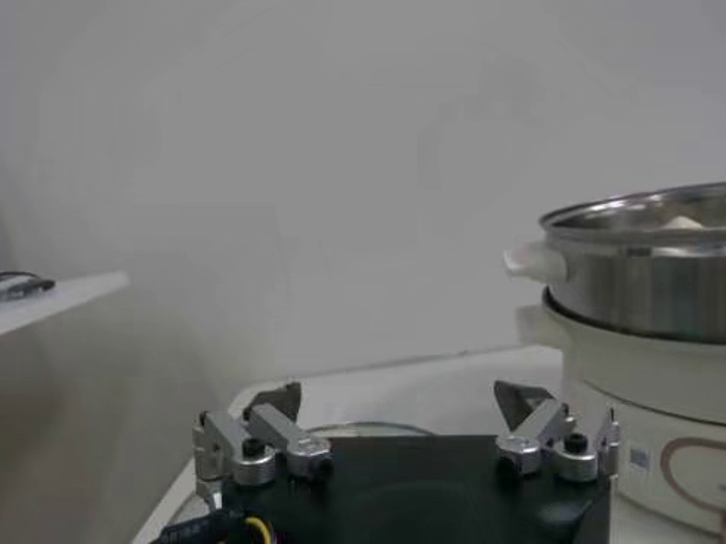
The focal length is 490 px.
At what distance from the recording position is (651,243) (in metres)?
0.30

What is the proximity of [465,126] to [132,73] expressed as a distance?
1.540ft

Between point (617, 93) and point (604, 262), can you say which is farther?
point (617, 93)

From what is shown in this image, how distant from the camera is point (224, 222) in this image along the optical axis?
71.6 centimetres

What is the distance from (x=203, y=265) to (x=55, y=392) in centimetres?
32.9

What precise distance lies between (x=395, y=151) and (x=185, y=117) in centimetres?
30.0

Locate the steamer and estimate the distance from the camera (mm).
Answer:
(695, 265), 280 mm

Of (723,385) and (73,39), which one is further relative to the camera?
(73,39)

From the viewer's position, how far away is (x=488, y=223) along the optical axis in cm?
69.7

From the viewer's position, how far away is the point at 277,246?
720 mm

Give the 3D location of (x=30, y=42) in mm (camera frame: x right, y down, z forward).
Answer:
(-462, -319, 682)

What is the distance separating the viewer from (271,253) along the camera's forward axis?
0.72 meters

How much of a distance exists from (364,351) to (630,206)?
41.9 centimetres

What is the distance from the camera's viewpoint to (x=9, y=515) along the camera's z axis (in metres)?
0.83

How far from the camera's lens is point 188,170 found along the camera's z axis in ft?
2.31

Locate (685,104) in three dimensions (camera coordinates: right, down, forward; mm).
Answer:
(441, -229, 649)

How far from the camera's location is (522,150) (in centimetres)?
67.4
